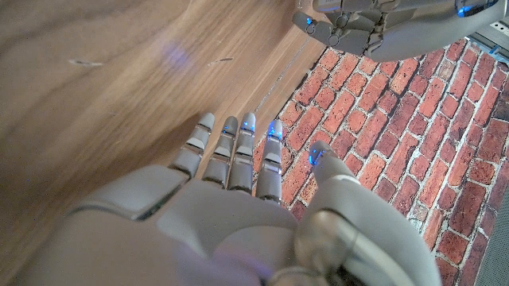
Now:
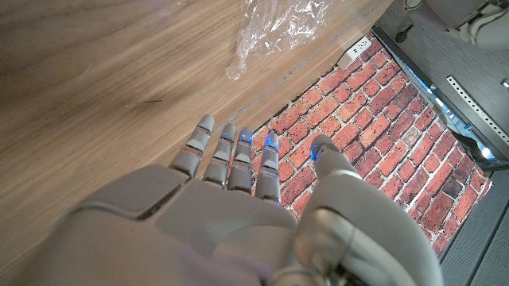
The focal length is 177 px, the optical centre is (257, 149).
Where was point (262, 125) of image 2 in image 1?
[287, 100]
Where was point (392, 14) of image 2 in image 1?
out of view
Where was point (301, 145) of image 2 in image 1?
[331, 110]
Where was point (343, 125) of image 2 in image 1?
[369, 78]
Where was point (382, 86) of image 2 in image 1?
hidden
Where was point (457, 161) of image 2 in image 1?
[504, 81]
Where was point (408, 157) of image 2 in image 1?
[448, 92]
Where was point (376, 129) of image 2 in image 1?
[405, 73]
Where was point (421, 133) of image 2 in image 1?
[455, 63]
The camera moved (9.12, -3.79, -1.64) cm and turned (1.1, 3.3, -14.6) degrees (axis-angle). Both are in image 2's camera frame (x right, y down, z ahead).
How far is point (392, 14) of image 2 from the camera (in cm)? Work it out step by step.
In image 1: out of view, so can't triangulate
Depth ≈ 158.3 cm
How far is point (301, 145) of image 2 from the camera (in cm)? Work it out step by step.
In image 1: (331, 110)
Lens distortion: small
Without the rotation = (331, 110) rotated by (-1.1, -3.3, 14.6) degrees = (326, 132)
Disparity in x = 326 - 301 = 25 px
Pixels from centre = 326 - 257 = 69 px
Depth = (focal length · move right - pixels from centre · move ahead) / disparity = (177 · 9.12 - 69 · (-1.64)) / 25 = (1614.24 - (-113.16)) / 25 = 1727.4 / 25 = 69.1 cm
